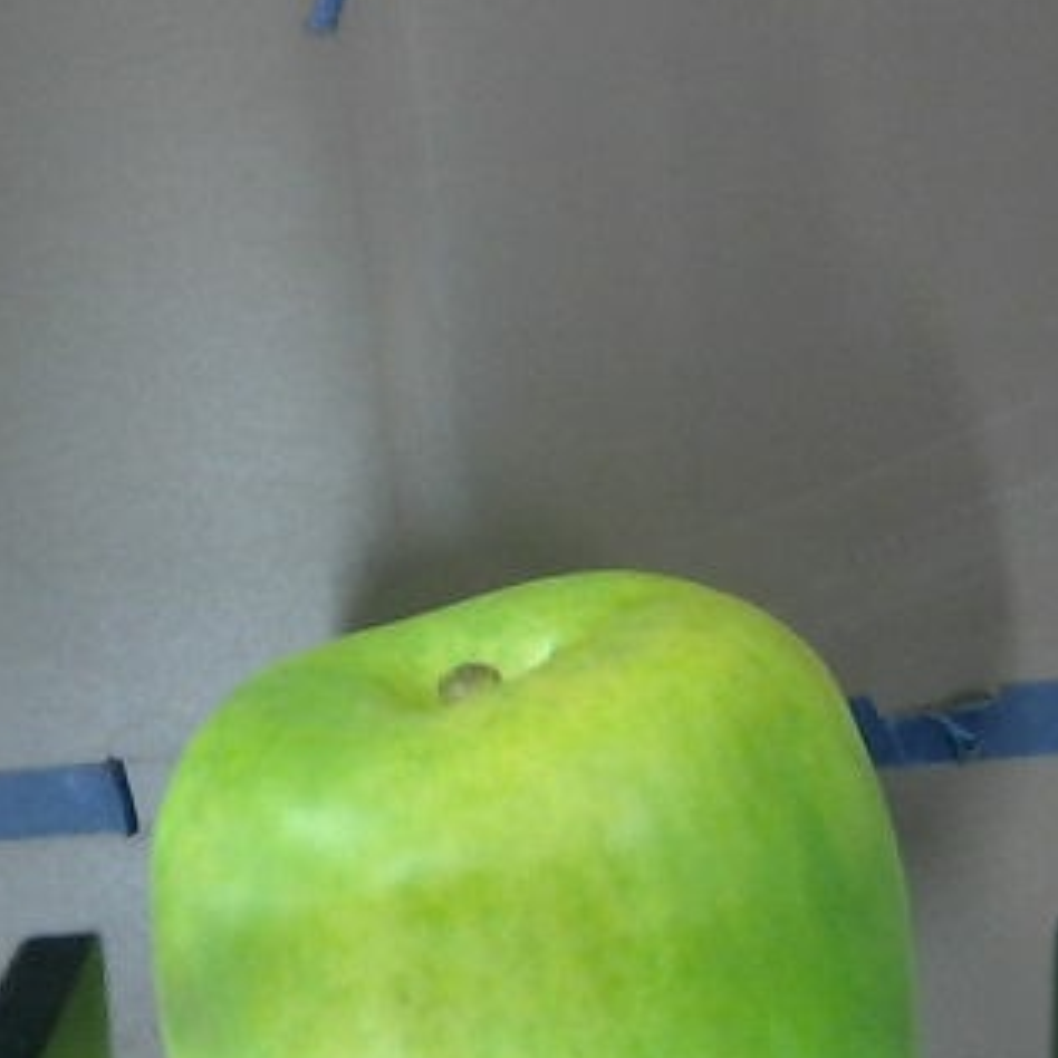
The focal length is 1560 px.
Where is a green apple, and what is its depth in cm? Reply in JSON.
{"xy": [534, 912], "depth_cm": 13.8}
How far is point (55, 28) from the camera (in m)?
0.205
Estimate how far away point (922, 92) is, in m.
0.192
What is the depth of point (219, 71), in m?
0.203
